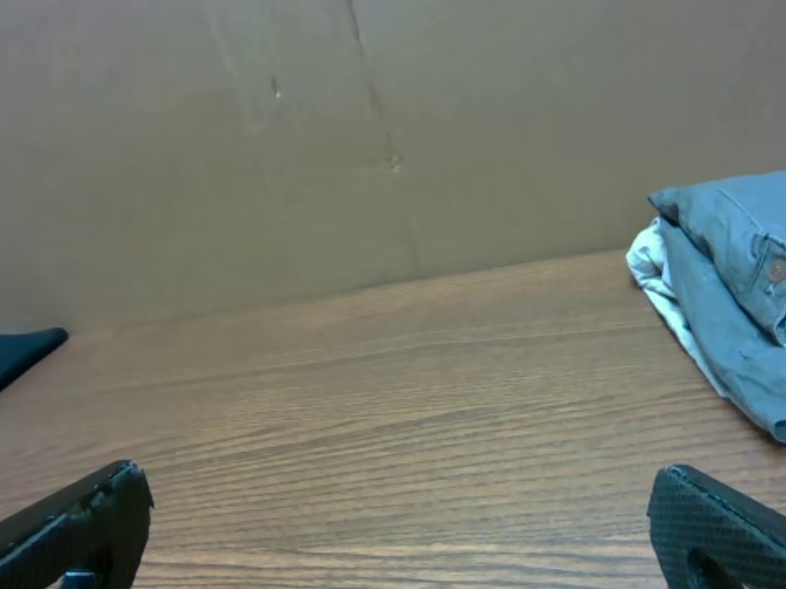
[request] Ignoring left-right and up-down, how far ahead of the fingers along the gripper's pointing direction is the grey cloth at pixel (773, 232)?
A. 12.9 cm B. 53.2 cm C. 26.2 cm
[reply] C
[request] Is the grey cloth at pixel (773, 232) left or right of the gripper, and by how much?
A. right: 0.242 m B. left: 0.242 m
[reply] A
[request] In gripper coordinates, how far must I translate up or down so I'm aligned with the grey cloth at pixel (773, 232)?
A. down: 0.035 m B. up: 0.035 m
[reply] A
